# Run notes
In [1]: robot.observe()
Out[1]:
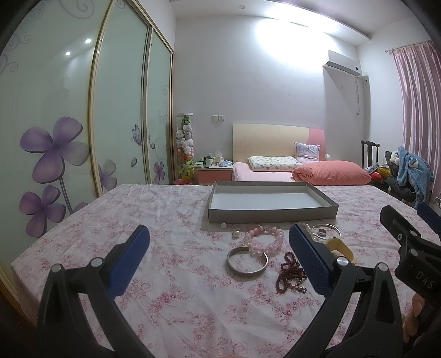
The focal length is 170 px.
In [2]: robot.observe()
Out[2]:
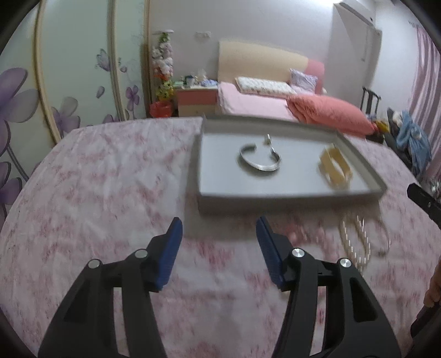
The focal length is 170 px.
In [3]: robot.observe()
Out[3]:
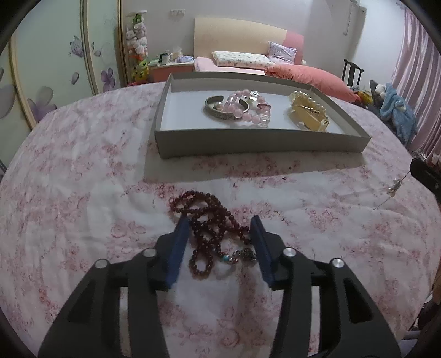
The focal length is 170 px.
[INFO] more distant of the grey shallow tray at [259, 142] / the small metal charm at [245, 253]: The grey shallow tray.
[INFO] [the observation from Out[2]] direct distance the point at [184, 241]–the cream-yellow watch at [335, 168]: 24.6 cm.
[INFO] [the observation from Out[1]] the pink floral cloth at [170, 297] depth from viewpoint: 17.7 cm.
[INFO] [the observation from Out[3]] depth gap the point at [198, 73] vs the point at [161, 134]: 13.4 cm.
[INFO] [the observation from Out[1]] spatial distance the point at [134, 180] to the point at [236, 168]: 122.9 cm.
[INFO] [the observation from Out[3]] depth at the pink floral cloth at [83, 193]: 13.3 cm.
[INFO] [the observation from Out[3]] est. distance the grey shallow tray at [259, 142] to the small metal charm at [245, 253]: 11.3 cm.
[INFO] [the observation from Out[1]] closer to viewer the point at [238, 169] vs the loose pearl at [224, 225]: The loose pearl at [224, 225].
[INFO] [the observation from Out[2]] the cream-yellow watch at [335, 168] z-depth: 22.8 cm.
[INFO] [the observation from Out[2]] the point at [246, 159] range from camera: 24.8 cm.
